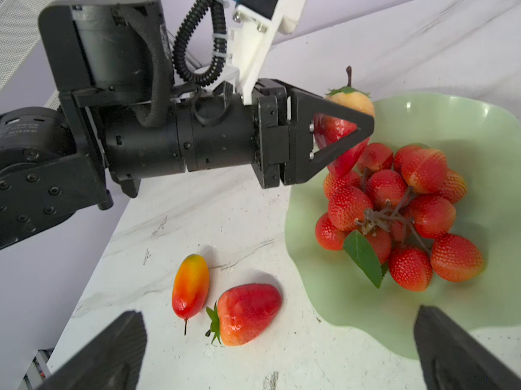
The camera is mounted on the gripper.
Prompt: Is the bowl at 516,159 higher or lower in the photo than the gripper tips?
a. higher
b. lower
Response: a.

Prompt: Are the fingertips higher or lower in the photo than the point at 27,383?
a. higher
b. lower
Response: a.

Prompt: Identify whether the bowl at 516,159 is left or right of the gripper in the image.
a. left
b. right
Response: b.

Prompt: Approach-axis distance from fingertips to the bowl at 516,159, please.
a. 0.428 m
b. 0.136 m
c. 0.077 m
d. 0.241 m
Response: b.

